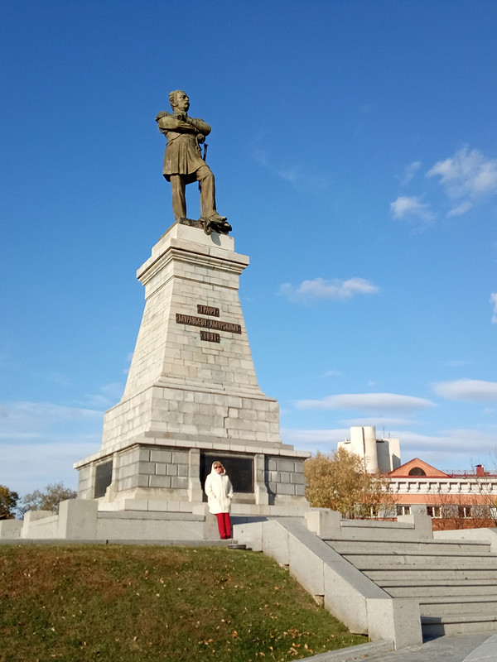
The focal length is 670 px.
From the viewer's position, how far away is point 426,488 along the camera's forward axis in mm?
68000

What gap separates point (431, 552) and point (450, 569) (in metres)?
0.85

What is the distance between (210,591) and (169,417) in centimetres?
973

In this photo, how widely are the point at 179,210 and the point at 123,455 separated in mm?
9873

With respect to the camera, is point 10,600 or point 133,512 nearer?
point 10,600

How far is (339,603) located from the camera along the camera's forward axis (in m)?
11.3

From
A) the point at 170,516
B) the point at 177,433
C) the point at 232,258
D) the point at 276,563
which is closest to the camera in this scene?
the point at 276,563

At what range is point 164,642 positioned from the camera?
32.0ft

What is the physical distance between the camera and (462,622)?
39.2 feet

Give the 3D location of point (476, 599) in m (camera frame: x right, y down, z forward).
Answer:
(4.41, 5.19, 12.92)

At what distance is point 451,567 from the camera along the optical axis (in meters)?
14.3

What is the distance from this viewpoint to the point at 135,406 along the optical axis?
21.9 metres

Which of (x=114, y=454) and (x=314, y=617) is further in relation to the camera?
(x=114, y=454)

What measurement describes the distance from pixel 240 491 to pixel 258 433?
2355mm

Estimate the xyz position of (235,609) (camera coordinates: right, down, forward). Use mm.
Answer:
(-211, 4576, 10977)

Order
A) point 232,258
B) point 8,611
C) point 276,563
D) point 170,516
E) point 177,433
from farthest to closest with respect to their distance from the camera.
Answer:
point 232,258
point 177,433
point 170,516
point 276,563
point 8,611

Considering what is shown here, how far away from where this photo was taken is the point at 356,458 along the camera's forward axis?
2367 inches

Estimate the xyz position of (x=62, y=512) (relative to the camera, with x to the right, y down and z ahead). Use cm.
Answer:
(-437, 427, 1571)

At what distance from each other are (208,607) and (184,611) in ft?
1.41

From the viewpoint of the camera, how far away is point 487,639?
415 inches

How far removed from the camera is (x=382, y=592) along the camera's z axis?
11.0 metres

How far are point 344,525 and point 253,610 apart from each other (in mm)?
6500

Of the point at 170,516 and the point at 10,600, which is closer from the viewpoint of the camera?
the point at 10,600
